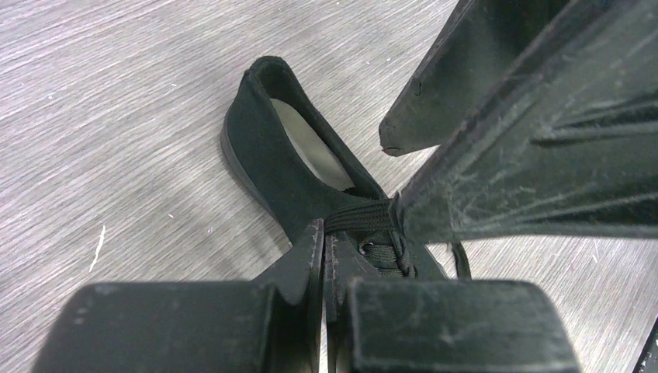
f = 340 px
Q1. Which object has the greater depth, the spot at (517,44) or the spot at (427,205)?
A1. spot at (517,44)

Q2. Which has the lower depth value, the spot at (348,95) or the spot at (163,158)?
A2. spot at (163,158)

Q3. Distance of the spot at (564,131) from the lens, in m?
A3. 0.064

Q4. What's the range from the camera to the spot at (426,221), in m?
A4. 0.078

Q5. Give the depth of the spot at (549,221) relative to the camera. Give it in m.
A5. 0.073

